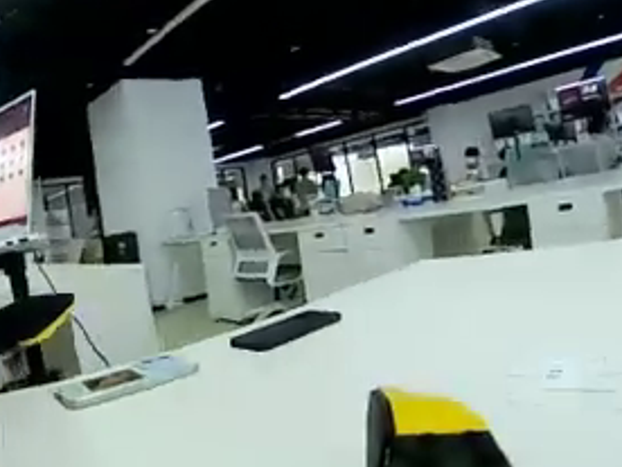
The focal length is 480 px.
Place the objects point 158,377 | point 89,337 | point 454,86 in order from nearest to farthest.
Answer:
point 158,377
point 89,337
point 454,86

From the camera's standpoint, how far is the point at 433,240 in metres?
3.034

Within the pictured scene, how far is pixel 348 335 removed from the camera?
23.48 inches

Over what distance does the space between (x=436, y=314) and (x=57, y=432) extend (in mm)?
468

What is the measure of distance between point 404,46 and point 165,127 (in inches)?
111.67

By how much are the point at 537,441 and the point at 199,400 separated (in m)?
0.312

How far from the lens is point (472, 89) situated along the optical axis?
5.387m

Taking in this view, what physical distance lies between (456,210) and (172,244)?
3.049 metres

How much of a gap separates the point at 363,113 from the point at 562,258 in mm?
4849

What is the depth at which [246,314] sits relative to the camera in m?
3.922

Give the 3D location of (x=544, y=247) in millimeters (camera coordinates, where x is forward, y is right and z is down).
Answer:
(2098, 1143, 87)

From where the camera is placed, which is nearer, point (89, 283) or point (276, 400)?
point (276, 400)

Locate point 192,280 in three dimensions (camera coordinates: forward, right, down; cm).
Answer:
(476.3, -120.5, 49.6)

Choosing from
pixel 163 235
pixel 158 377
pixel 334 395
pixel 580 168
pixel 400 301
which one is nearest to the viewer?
pixel 334 395

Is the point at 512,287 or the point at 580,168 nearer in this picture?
the point at 512,287

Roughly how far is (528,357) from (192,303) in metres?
4.720

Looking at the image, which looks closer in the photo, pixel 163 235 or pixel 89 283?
pixel 89 283

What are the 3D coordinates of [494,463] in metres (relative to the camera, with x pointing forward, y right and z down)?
(0.084, 0.040, 0.046)

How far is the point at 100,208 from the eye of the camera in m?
5.147

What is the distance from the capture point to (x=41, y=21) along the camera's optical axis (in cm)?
320.9

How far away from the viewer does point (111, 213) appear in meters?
5.009

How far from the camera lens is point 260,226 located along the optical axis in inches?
143.75

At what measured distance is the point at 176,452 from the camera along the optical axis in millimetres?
328
